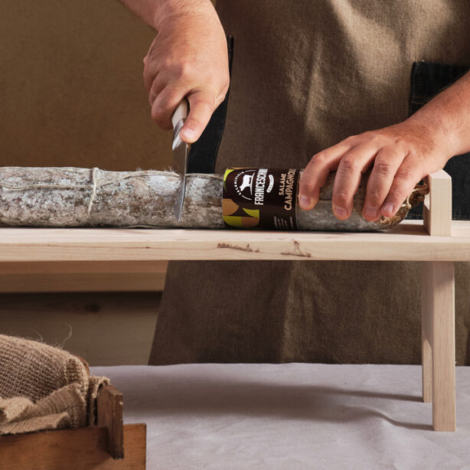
Could you estimate how far the knife seen at (181, 150) is from the camera? 137 centimeters
what length is the wooden stand leg seen at (444, 346) 18 centimeters
